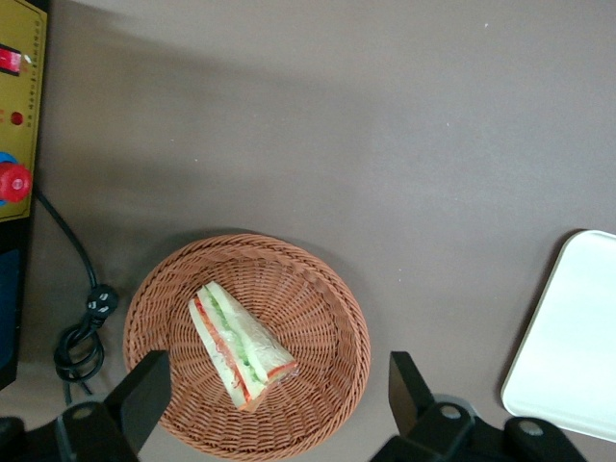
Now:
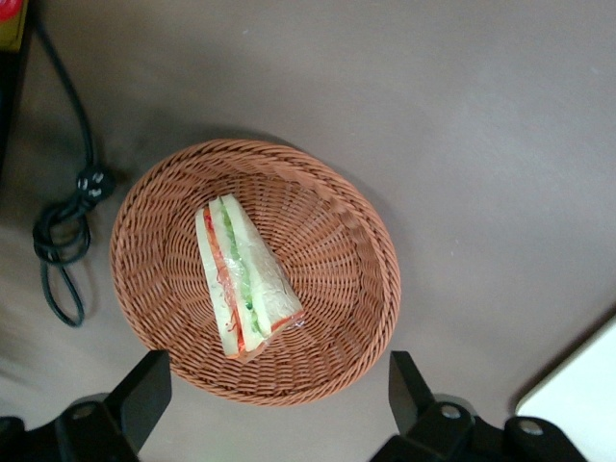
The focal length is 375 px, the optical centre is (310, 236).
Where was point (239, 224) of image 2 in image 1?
[224, 302]
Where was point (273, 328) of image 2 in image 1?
[269, 375]
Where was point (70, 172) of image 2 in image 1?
[78, 299]
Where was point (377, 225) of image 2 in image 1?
[329, 273]
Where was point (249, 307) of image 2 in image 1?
[246, 364]
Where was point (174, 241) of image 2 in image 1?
[175, 332]
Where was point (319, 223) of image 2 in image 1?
[287, 285]
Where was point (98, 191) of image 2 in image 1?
[105, 307]
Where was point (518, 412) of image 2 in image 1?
[503, 396]
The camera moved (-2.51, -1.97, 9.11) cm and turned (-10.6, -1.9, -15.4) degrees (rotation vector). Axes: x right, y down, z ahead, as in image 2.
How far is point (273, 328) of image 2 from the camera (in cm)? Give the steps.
Same point in image 1: (269, 375)
Lens distortion: small
Corrected for the turn = (269, 375) rotated by (10.6, 1.9, 15.4) degrees = (258, 288)
Parallax in y = 288 - 328 = -40 px
Pixels from centre = 288 - 236 = 52 px
Depth = (focal length * move down - pixels from centre * move ahead) / parallax = (375 * (-1.97) - 52 * 9.11) / (-40) = (-738.75 - 473.72) / (-40) = -1212.47 / (-40) = 30.3 cm
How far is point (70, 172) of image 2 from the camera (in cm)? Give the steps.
Same point in image 1: (78, 299)
Lens distortion: small
Corrected for the turn = (78, 299) rotated by (10.6, 1.9, 15.4) degrees = (95, 169)
Parallax in x = 95 - 70 = 25 px
Pixels from centre = 95 - 310 = -215 px
Depth = (focal length * move right - pixels from centre * move ahead) / parallax = (375 * (-2.51) - (-215) * 9.11) / 25 = (-941.25 - (-1958.65)) / 25 = 1017.4 / 25 = 40.7 cm
